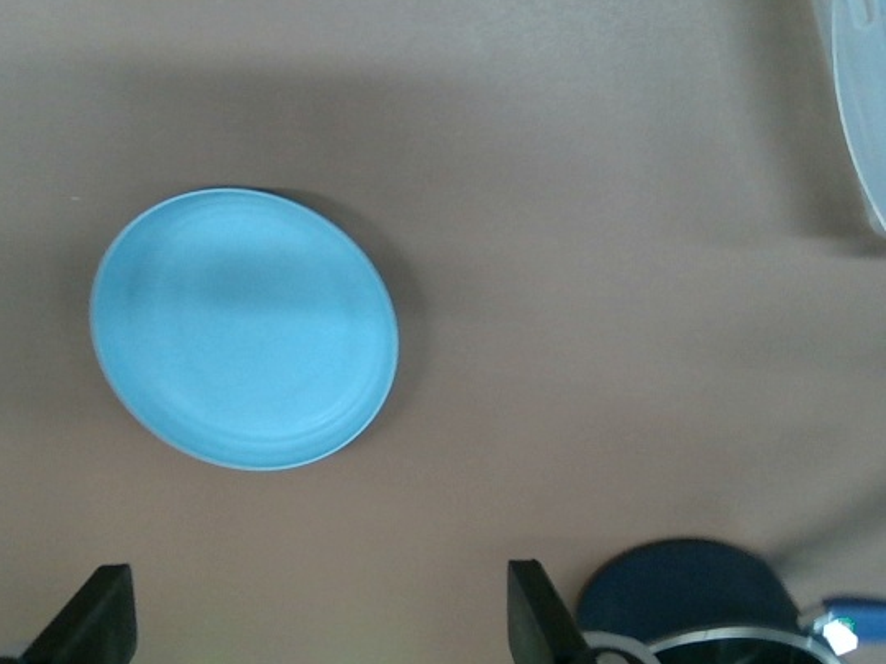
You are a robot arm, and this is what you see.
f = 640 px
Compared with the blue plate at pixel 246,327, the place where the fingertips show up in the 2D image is lower.
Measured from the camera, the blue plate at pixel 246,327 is 43 centimetres away.
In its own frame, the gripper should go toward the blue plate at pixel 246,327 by 7 centimetres to the left and 4 centimetres up.
